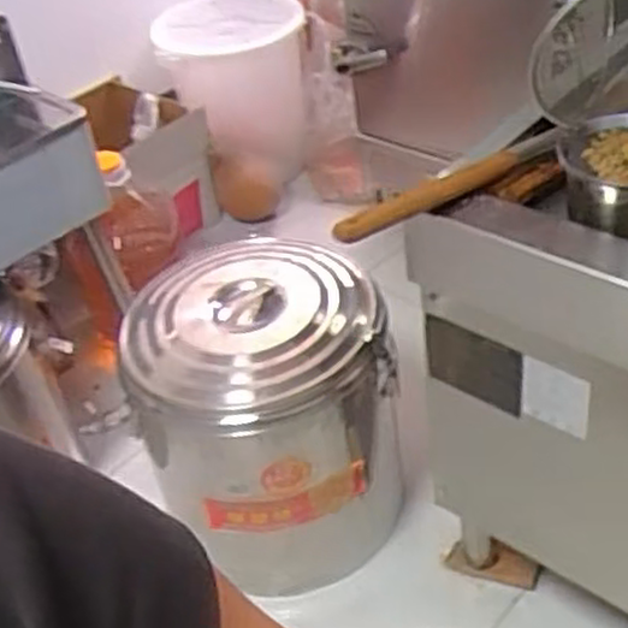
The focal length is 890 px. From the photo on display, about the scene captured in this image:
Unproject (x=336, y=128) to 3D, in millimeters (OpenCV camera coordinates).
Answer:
(54, -451, 2149)

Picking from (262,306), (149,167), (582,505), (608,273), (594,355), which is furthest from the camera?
(149,167)

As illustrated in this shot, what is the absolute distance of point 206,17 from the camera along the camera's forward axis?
214.2 centimetres

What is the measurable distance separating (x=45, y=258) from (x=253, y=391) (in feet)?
2.29

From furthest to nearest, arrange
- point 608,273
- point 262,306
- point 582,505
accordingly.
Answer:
point 262,306 → point 582,505 → point 608,273

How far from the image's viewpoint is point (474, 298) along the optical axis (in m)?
1.06

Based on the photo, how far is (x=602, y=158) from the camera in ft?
3.24

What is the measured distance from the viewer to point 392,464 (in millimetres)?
1614

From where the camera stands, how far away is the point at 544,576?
1450 millimetres

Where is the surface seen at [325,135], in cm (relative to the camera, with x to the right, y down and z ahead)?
(2.8, -43.9, 217.8)

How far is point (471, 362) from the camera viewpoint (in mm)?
1136

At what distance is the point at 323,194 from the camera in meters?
2.27

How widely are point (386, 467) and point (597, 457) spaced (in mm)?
492

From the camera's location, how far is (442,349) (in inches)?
45.65

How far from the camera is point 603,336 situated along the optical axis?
97.0cm

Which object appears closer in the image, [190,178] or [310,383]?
[310,383]

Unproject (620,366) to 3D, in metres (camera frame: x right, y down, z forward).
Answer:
(0.341, 0.059, 0.989)

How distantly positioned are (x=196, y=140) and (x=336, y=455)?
3.103ft

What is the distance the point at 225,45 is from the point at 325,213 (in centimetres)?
47.0

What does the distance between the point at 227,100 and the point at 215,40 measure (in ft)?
0.45

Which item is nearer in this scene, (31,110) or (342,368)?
(342,368)

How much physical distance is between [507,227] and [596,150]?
0.460 ft

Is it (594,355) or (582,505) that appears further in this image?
(582,505)
